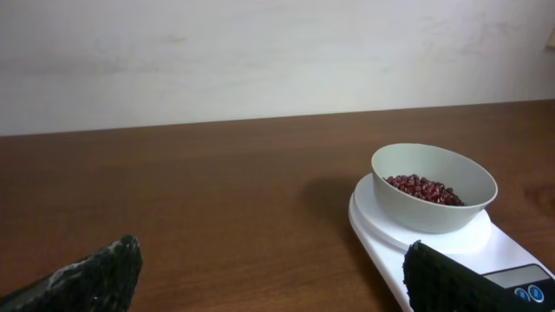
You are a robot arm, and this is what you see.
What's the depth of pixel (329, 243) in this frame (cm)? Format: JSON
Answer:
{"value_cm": 32}
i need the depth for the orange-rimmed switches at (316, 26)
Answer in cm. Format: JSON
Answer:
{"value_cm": null}
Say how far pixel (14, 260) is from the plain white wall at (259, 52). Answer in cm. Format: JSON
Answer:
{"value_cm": 47}
